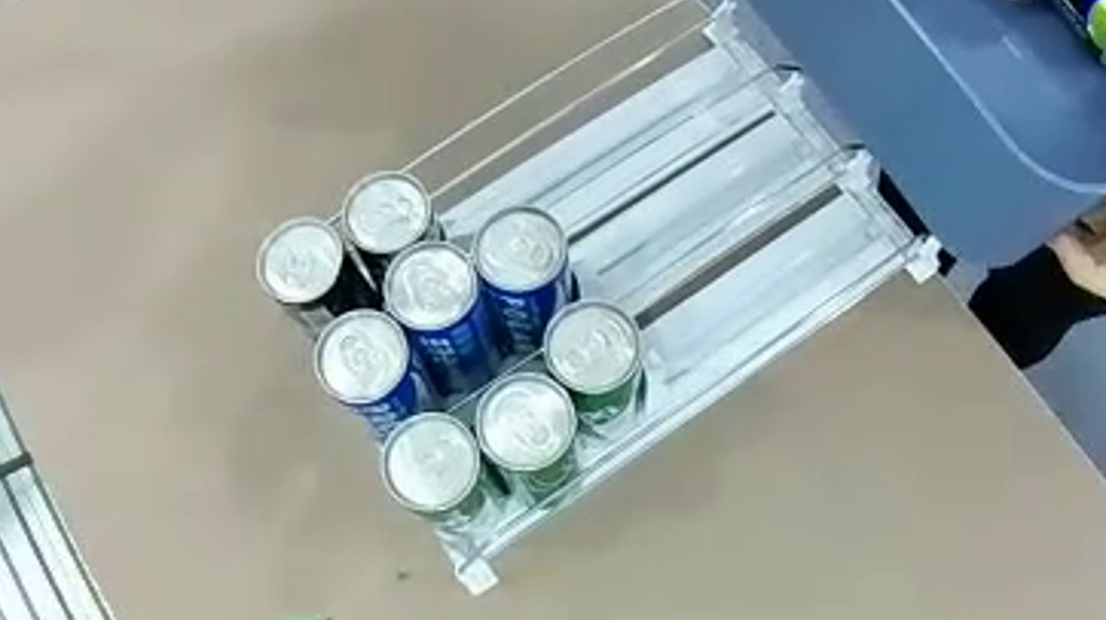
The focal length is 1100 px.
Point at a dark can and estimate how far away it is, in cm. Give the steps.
Pixel: (520, 245)
Edges: (486, 290), (569, 268)
Size in the image = √((569 - 486)² + (290 - 268)²) = 86 px
Actual size ≈ 4.6 cm
Distance from the camera = focal length × actual size / size in the image = 1100 × 4.6 / 86 = 58.8 cm
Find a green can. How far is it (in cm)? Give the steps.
Pixel: (591, 337)
Edges: (558, 380), (640, 339)
Size in the image = √((640 - 558)² + (380 - 339)²) = 92 px
Actual size ≈ 4.8 cm
Distance from the camera = focal length × actual size / size in the image = 1100 × 4.8 / 92 = 57.4 cm
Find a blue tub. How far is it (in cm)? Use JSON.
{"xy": [869, 32], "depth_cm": 47.3}
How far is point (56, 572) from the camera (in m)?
0.811
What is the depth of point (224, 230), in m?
0.754
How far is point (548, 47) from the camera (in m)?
0.793
